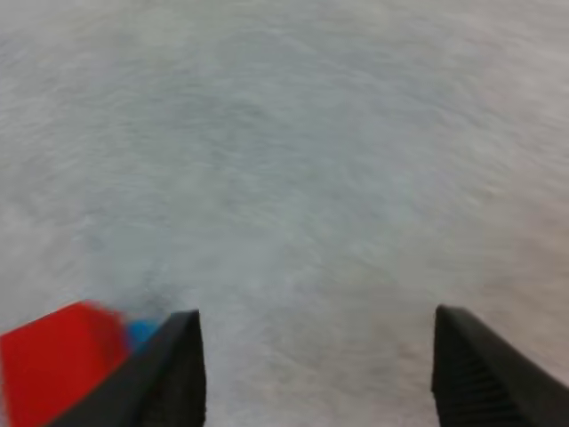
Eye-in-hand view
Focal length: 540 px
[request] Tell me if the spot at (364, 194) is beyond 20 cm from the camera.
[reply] yes
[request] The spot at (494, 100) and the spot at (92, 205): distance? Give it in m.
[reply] approx. 0.233 m
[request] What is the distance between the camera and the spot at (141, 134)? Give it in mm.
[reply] approx. 318 mm
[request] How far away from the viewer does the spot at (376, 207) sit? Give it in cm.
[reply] approx. 28.9 cm
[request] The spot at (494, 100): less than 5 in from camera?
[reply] no
